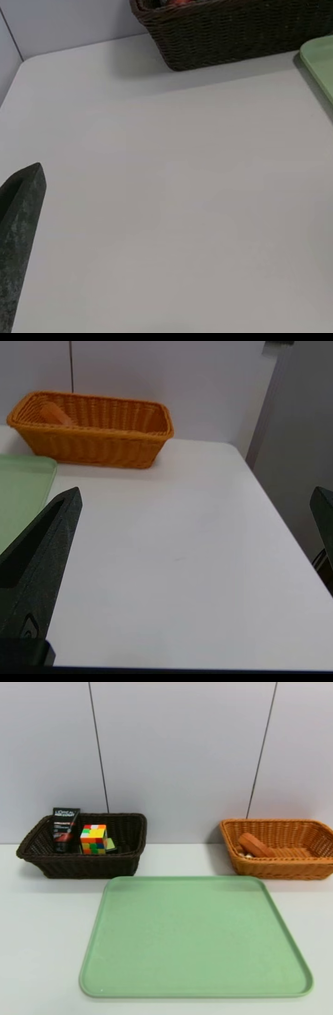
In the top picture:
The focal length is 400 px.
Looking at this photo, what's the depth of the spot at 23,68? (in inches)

26.9 inches

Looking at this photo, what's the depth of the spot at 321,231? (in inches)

12.7 inches

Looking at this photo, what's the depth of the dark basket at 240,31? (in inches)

20.5 inches

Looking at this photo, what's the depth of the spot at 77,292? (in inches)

12.5 inches

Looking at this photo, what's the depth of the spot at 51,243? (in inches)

14.4 inches

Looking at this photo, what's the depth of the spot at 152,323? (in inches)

11.2 inches

